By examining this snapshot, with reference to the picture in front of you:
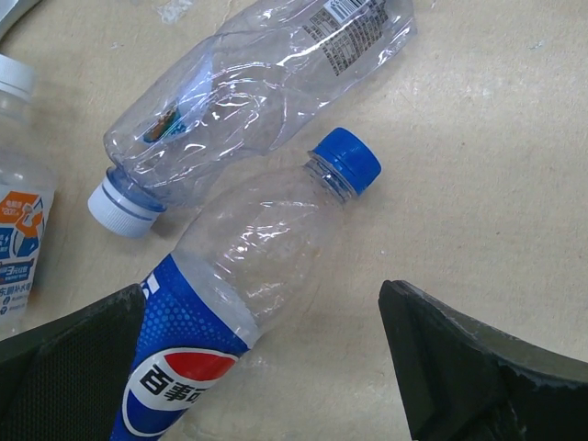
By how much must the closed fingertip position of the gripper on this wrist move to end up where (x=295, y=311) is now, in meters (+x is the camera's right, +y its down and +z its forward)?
(0.010, 0.024, 0.063)

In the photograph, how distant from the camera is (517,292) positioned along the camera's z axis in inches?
7.83

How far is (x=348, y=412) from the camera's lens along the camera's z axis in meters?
0.207

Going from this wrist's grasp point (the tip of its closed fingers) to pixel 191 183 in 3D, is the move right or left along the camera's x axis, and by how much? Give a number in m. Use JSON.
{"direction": "left", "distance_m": 0.037}

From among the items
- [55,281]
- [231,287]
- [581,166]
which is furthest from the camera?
[55,281]

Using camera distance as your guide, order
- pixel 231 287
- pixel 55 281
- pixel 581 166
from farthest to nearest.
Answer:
1. pixel 55 281
2. pixel 581 166
3. pixel 231 287

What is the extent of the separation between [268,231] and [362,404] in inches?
4.25

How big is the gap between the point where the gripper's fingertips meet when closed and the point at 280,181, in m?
0.058

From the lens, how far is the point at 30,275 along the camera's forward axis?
0.210 metres

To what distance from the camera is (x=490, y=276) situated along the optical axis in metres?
0.201

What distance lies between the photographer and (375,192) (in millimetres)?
208

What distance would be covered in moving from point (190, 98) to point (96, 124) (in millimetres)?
85

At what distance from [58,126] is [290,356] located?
186mm

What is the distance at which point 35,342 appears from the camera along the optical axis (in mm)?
86

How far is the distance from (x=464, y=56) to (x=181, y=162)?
0.152 m

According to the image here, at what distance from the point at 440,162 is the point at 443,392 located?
13.6 centimetres

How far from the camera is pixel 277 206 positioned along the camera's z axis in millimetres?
177

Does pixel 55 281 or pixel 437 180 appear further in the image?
pixel 55 281

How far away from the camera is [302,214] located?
0.177m

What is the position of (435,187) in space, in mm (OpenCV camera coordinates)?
(72, -17, 204)

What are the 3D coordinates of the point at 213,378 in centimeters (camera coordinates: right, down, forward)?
(-3.5, 6.8, 17.0)

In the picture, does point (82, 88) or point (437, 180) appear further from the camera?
point (82, 88)

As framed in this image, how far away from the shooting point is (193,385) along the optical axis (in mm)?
166

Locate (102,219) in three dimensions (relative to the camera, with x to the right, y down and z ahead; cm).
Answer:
(-9.0, -0.1, 18.4)

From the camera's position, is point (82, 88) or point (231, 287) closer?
point (231, 287)

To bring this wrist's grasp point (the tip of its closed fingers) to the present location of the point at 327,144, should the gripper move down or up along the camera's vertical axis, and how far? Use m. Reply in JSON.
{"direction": "up", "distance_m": 0.059}
